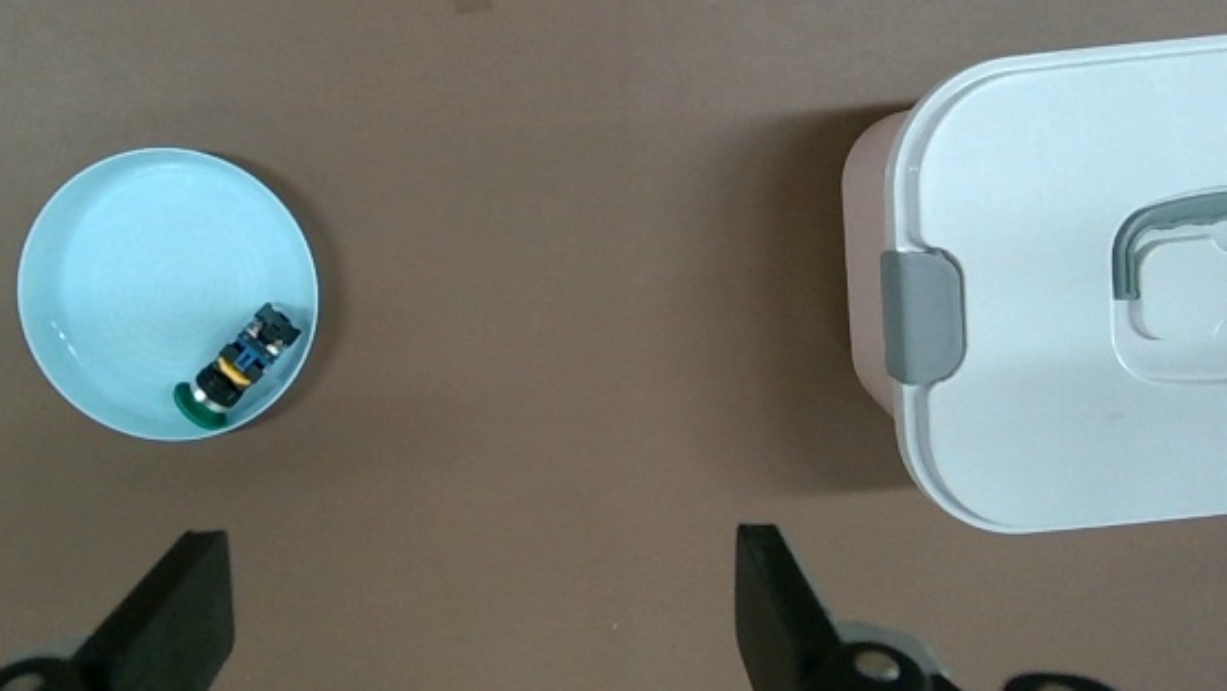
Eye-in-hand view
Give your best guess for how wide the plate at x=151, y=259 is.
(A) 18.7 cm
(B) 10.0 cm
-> A
